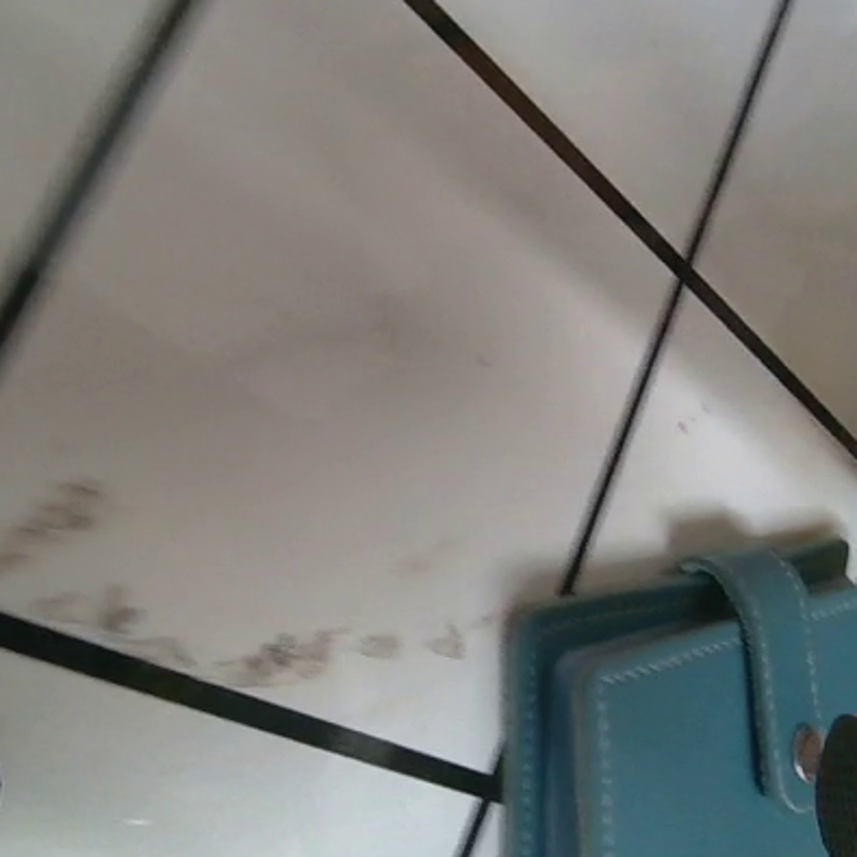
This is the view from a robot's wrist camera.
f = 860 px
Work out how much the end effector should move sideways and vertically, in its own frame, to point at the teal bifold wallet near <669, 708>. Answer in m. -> right: 0.044m, down: 0.030m
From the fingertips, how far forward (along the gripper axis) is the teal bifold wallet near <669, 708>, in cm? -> 3.9cm
